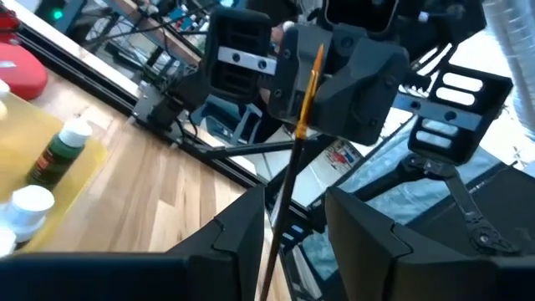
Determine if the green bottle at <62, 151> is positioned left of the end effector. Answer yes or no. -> yes
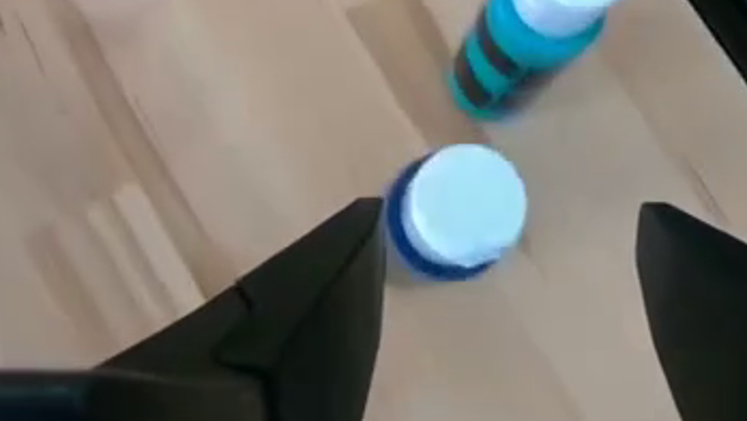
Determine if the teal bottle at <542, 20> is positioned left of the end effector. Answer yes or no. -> no
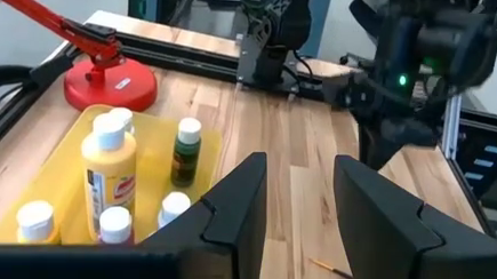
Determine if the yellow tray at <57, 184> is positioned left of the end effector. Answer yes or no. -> yes
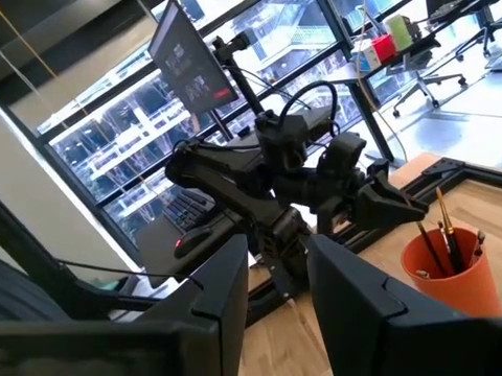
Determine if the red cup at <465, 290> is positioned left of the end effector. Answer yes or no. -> no
